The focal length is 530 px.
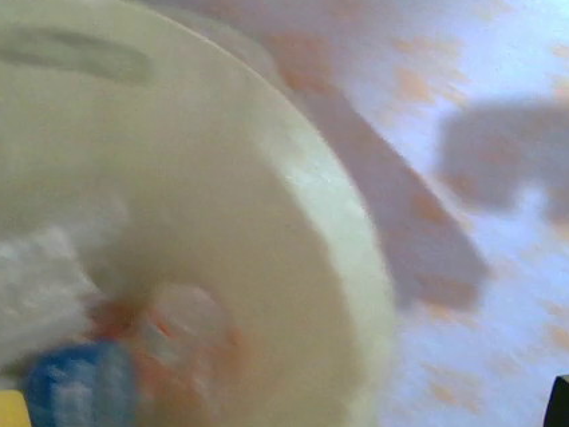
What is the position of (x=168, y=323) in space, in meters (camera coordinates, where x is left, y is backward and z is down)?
(0.081, -0.366, 0.076)

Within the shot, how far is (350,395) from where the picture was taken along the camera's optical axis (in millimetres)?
236

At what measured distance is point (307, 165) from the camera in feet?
1.052

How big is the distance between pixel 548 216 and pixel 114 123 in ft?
0.970

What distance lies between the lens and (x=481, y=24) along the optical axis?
315 millimetres

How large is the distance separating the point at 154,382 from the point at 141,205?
0.418 feet

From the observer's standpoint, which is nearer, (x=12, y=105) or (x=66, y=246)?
(x=12, y=105)

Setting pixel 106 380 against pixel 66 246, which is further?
pixel 66 246

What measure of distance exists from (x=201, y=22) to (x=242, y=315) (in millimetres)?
221

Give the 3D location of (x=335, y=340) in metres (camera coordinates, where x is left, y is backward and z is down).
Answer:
(-0.027, -0.282, 0.068)

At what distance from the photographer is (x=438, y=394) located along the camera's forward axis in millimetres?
474

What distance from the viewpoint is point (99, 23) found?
0.948 feet

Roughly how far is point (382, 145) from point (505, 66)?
0.098m

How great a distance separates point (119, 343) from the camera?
0.347 m

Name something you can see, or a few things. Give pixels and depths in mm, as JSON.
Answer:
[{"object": "bin", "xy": [340, 238], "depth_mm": 305}, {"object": "blue-capped bottle", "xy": [79, 395], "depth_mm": 310}]

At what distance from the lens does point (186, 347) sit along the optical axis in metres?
0.362

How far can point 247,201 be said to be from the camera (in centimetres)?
35.5

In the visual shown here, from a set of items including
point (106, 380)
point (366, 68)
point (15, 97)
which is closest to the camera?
point (15, 97)
